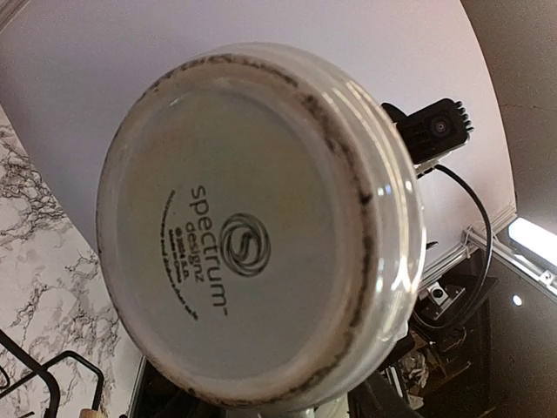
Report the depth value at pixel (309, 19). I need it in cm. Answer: The depth of pixel (309, 19) is 44.6 centimeters.
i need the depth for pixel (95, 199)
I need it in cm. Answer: The estimated depth of pixel (95, 199) from the camera is 48.9 centimeters.
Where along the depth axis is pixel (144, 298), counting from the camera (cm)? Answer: Along the camera's viewing axis, pixel (144, 298) is 6.2 centimeters out.
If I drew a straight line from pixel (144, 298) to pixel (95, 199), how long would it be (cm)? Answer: The direct distance between pixel (144, 298) and pixel (95, 199) works out to 54.4 centimeters.
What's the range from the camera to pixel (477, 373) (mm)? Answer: From the viewpoint of this photo, pixel (477, 373) is 3334 millimeters away.
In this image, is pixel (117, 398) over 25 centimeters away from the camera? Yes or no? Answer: yes
